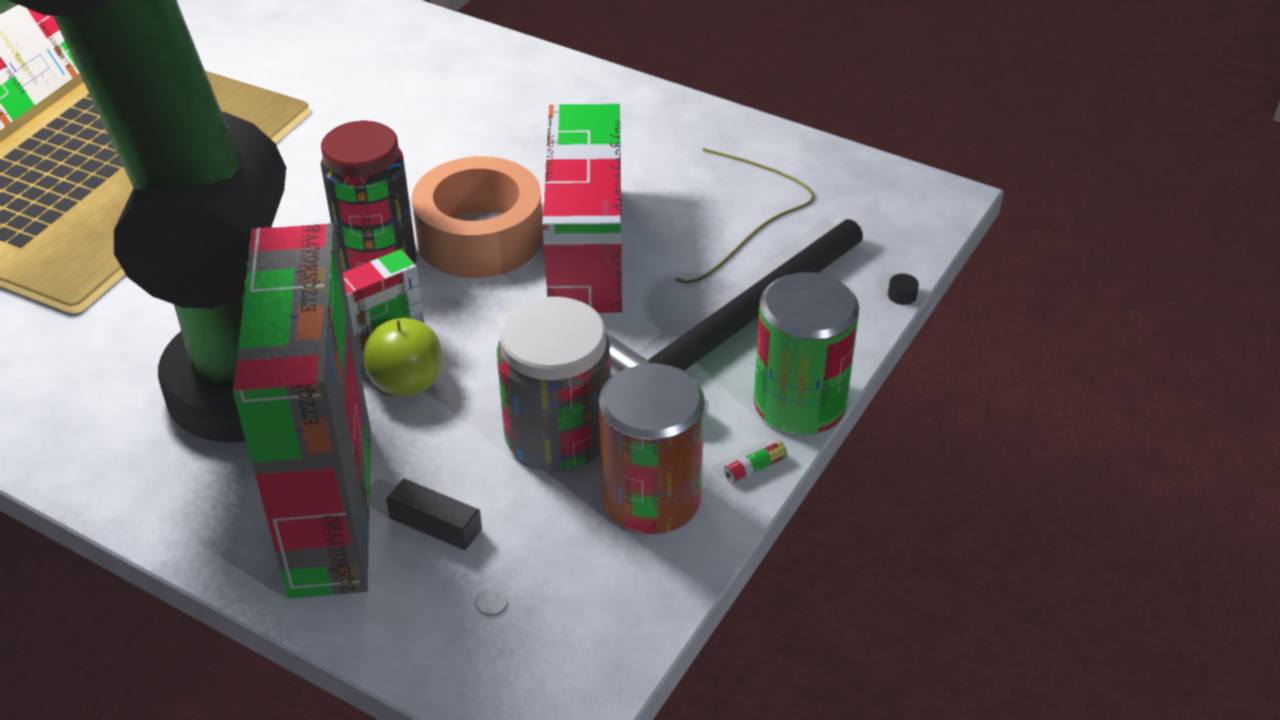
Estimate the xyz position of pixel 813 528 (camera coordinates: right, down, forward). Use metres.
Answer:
(0.253, 0.246, 2.210)

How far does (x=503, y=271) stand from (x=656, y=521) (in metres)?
0.326

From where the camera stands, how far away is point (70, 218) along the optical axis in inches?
53.66

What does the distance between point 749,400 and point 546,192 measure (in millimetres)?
240

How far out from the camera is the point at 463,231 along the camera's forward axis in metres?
1.291

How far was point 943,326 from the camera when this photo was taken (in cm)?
252.5

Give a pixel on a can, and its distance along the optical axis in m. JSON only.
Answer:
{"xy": [651, 448], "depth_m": 1.041}

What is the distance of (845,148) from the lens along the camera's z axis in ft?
4.783

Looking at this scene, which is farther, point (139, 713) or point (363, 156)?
point (139, 713)

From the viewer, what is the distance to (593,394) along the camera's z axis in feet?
3.644

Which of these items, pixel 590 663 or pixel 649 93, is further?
pixel 649 93

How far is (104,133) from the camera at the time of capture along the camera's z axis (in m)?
1.456

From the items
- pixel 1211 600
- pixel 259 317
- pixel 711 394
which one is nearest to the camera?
pixel 259 317

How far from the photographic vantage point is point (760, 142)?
1465 mm

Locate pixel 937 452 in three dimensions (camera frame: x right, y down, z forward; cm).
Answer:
(45.5, 14.1, 231.8)

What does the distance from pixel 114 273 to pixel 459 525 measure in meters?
0.440

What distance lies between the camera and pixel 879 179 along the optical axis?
4.665ft

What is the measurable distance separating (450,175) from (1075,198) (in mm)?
1729
